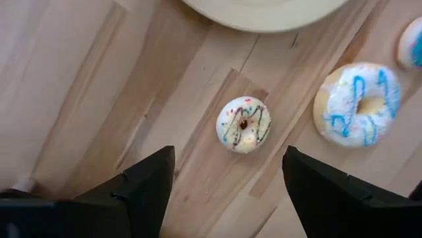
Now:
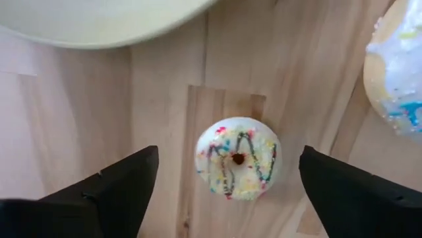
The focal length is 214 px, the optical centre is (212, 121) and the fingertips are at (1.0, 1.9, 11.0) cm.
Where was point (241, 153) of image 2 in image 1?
[252, 119]
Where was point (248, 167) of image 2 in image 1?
[251, 130]
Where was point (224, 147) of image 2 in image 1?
[247, 111]
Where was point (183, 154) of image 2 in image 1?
[205, 113]
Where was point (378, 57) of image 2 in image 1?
[326, 91]
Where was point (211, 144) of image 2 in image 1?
[240, 107]
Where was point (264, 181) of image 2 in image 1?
[258, 140]
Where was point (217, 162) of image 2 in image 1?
[238, 120]
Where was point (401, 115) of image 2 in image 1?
[329, 120]
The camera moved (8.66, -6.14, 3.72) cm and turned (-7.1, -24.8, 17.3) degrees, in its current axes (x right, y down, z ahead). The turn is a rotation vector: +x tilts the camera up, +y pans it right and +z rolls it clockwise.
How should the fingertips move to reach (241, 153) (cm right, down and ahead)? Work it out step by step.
In image 1: (252, 119)
Lens distortion: small
Corrected for the turn = (252, 119) rotated by (7.1, 24.8, -17.3) degrees = (356, 59)
Disparity in x = 356 - 241 = 115 px
Pixels from centre = 356 - 212 = 144 px
Depth = (focal length × move right - pixels from centre × move ahead) / disparity = (214 × 8.66 - 144 × 3.72) / 115 = (1853.24 - 535.68) / 115 = 1317.56 / 115 = 11.5 cm
Right of the camera = (x - centre x) × depth / focal length = (241 - 212) × 11.5 / 214 = 1.6 cm
Down from the camera = (y - centre y) × depth / focal length = (153 - 121) × 11.5 / 214 = 1.7 cm
Offset = (right, down, depth) - fingertips = (1.6, 1.7, 11.5) - (1.0, 1.9, 11.0) = (0.6, -0.2, 0.5) cm
Between the fingers? yes
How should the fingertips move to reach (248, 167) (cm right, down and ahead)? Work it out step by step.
In image 1: (251, 130)
Lens distortion: small
Corrected for the turn = (251, 130) rotated by (7.1, 24.8, -17.3) degrees = (358, 72)
Disparity in x = 358 - 248 = 110 px
Pixels from centre = 358 - 212 = 146 px
Depth = (focal length × move right - pixels from centre × move ahead) / disparity = (214 × 8.66 - 146 × 3.72) / 110 = (1853.24 - 543.12) / 110 = 1310.12 / 110 = 11.9 cm
Right of the camera = (x - centre x) × depth / focal length = (248 - 212) × 11.9 / 214 = 2.0 cm
Down from the camera = (y - centre y) × depth / focal length = (167 - 121) × 11.9 / 214 = 2.6 cm
Offset = (right, down, depth) - fingertips = (2.0, 2.6, 11.9) - (1.0, 1.9, 11.0) = (1.0, 0.7, 0.9) cm
Between the fingers? maybe
